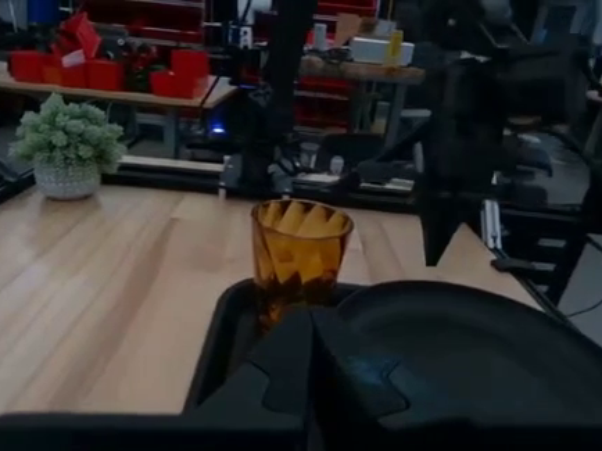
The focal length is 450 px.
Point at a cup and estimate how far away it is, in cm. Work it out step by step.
Pixel: (300, 250)
Opposite edges: (253, 264), (340, 264)
Size in pixels = 340 - 253 = 87 px
Actual size ≈ 8.0 cm
Depth = focal length * actual size / size in pixels = 450 * 8.0 / 87 = 41.4 cm
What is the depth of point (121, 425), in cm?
3.6
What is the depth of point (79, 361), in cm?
38.1
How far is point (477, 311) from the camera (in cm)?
47.4
